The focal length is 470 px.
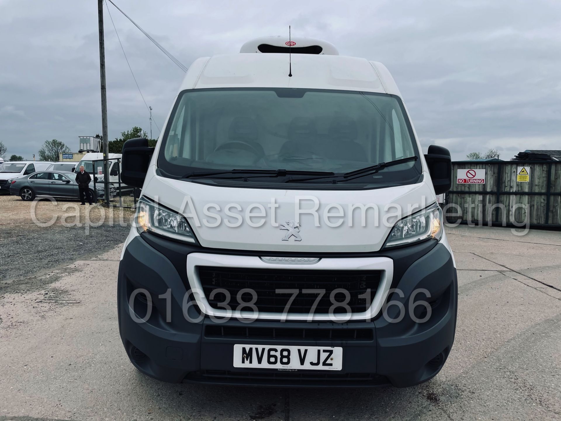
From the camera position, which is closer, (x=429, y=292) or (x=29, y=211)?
(x=429, y=292)

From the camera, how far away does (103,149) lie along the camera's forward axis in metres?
19.2

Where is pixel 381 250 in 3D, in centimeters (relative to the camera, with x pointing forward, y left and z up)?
(256, -55, -22)

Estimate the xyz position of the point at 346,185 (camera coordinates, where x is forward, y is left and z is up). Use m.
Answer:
(2.78, -0.39, 0.15)

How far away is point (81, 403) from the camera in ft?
9.85

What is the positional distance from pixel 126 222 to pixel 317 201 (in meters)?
11.7

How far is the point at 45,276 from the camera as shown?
640 cm

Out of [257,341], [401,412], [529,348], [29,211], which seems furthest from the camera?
[29,211]

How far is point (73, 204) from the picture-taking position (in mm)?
18312

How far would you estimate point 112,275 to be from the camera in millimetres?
6531

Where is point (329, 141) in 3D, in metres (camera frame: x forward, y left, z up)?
(3.28, -0.34, 0.48)

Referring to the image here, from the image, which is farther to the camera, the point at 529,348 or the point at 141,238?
the point at 529,348

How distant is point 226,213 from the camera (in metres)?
2.57

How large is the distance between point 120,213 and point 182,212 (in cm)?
1391

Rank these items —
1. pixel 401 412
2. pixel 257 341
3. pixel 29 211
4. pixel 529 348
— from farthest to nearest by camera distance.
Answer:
pixel 29 211, pixel 529 348, pixel 401 412, pixel 257 341

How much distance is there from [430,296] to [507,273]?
17.4ft

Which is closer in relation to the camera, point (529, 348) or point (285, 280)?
point (285, 280)

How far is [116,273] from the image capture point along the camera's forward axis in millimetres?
6590

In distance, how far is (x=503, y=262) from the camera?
8.14 m

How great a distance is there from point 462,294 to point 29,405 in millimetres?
4780

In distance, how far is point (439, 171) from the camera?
355 cm

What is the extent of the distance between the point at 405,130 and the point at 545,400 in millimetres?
2028

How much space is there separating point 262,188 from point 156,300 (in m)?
0.85
